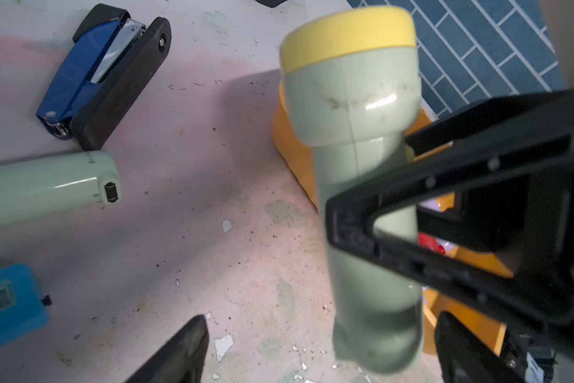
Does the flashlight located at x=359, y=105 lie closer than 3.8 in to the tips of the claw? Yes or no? yes
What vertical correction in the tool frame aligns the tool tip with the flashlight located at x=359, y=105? 2.7 in up
